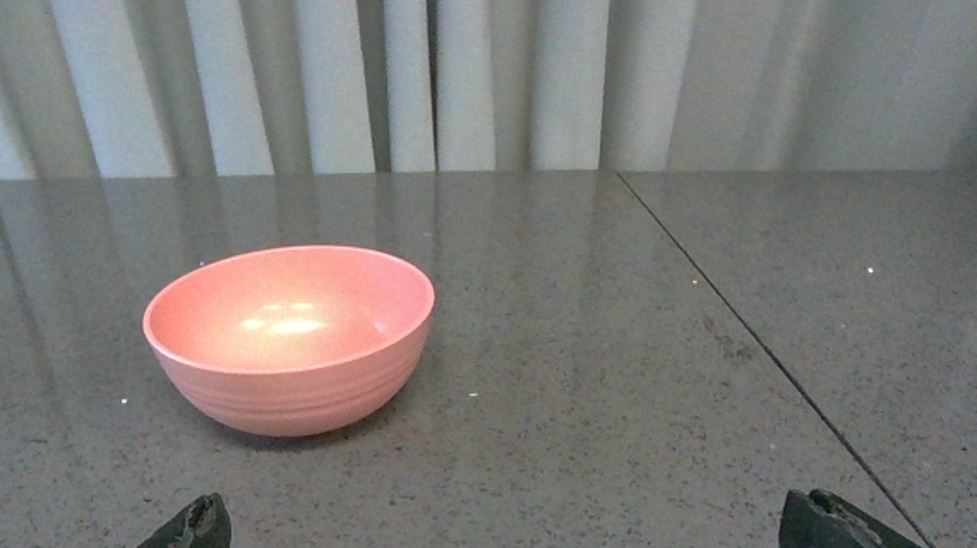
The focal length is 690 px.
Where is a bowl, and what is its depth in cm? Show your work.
Location: (292, 393)
Edge pixels: (154, 351), (426, 332)
Size in pixels = sqrt((426 - 154)**2 + (351 - 332)**2) = 273 px
True size ~ 11.5 cm
Distance from the camera = focal length * true size / size in pixels = 690 * 11.5 / 273 = 29.1 cm
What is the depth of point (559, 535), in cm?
26.8
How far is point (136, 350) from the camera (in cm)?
39.8
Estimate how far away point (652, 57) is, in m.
0.673
